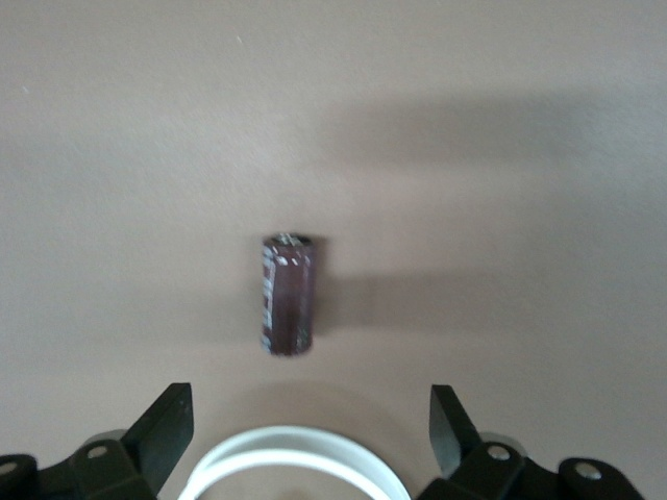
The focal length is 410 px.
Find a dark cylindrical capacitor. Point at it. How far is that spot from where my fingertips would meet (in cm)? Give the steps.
Where the fingertips would meet: pixel (311, 407), depth ~ 16.4 cm
Dark cylindrical capacitor: pixel (289, 295), depth ~ 21.0 cm
Forward = object depth - fingertip depth = 21.0 - 16.4 = 4.6 cm
Right of the fingertips ~ -1.4 cm
Down from the fingertips ~ -4.1 cm
Total distance = sqrt(forward**2 + right**2 + down**2) = sqrt(4.6**2 + (-1.4)**2 + (-4.1)**2) = 6.3 cm
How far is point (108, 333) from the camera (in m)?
0.253
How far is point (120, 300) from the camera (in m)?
0.246
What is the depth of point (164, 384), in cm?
25.9
